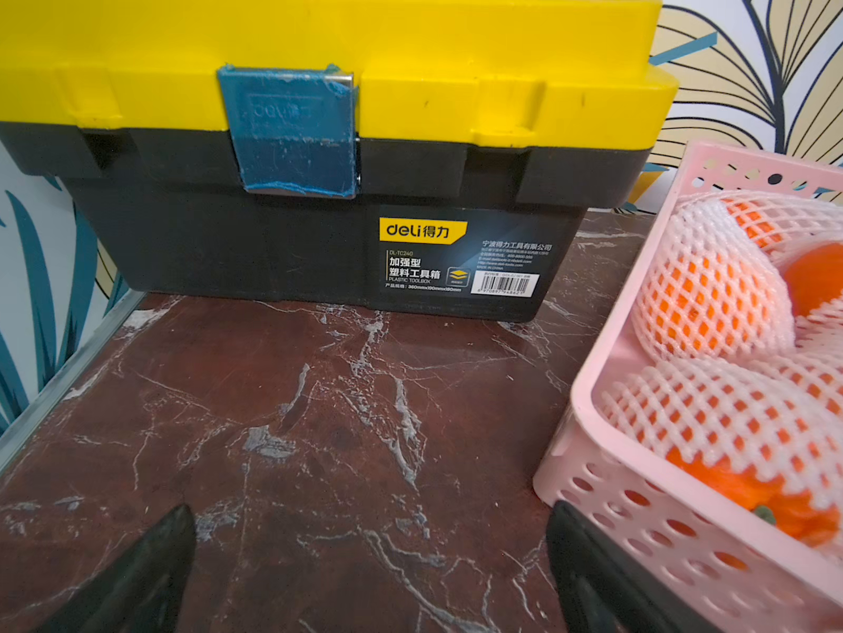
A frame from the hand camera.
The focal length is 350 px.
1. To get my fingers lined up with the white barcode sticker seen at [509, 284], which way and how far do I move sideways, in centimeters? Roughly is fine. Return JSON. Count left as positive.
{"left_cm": -10}
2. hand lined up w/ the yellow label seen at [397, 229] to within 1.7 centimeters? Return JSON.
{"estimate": false}
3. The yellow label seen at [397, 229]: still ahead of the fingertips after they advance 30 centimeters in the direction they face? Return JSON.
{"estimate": false}
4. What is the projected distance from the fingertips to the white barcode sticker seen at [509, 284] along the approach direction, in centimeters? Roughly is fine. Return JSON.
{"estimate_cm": 16}
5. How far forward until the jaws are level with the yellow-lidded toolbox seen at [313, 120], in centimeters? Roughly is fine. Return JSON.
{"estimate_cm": 13}
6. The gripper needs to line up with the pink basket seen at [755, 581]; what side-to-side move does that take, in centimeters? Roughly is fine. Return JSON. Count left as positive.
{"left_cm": -13}
